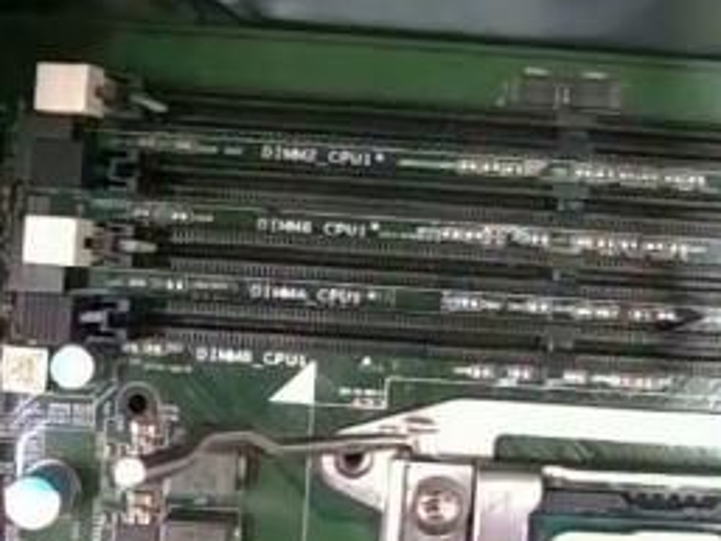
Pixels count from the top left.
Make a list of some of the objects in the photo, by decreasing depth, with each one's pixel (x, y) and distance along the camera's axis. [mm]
silver cylindrical capacitor: [74, 365], 158 mm
silver cylindrical capacitor: [37, 497], 157 mm

